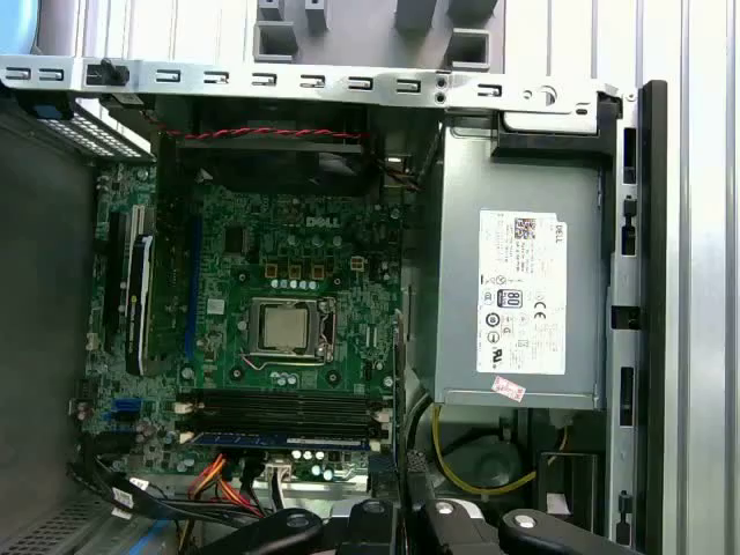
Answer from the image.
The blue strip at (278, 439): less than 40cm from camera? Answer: Yes
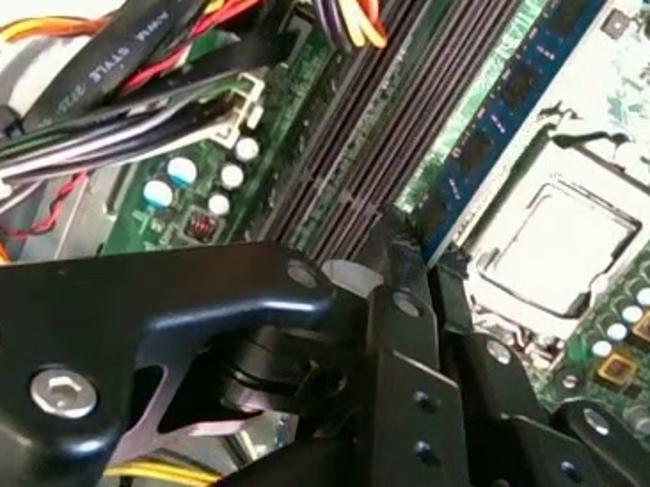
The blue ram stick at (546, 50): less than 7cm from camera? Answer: No
